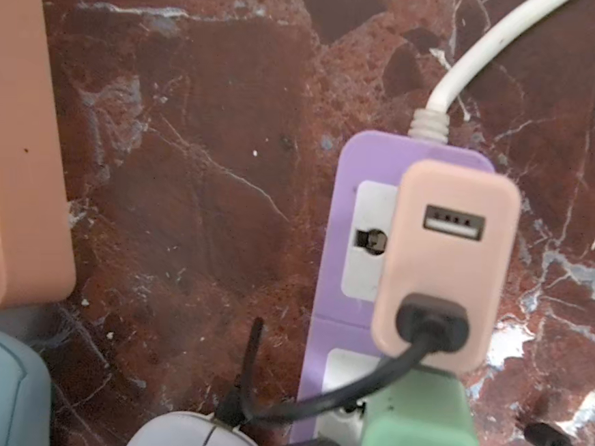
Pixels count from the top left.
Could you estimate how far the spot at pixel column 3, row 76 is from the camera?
18.5 cm

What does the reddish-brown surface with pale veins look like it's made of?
It looks like polished marble or a similar stone.

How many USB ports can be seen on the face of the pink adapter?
There is one USB port visible on it.

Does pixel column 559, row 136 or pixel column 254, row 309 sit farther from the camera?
Pixel column 254, row 309

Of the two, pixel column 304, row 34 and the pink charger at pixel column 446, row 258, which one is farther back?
Pixel column 304, row 34

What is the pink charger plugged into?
The purple and white power strip

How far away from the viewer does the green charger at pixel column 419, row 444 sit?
8.2 cm

